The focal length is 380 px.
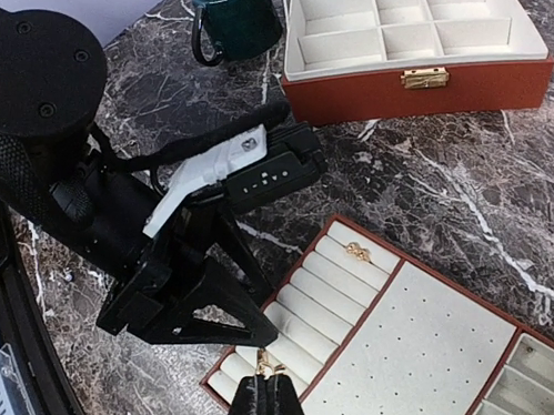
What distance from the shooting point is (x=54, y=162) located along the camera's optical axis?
132 millimetres

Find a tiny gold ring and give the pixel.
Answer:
[267, 366]

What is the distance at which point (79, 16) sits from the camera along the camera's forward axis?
1.777 ft

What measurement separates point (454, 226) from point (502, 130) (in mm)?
103

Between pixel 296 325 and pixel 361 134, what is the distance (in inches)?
6.83

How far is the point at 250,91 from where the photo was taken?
39.0 centimetres

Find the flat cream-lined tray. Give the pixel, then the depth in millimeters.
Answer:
(419,364), 207 millimeters

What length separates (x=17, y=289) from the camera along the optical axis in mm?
359

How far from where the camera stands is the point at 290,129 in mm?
174

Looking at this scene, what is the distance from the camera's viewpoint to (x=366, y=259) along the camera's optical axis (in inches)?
9.83

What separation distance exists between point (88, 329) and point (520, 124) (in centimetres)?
42.9

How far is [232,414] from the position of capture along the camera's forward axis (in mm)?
73

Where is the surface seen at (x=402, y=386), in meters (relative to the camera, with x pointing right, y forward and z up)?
(0.076, 0.203, -0.107)

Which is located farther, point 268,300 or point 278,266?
point 278,266

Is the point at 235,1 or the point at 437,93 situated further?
the point at 235,1

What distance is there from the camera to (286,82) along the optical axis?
0.979 feet

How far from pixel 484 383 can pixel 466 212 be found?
12.7 cm

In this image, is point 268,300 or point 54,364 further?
point 54,364

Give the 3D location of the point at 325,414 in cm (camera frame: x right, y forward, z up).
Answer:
(3.0, 20.8, -12.6)
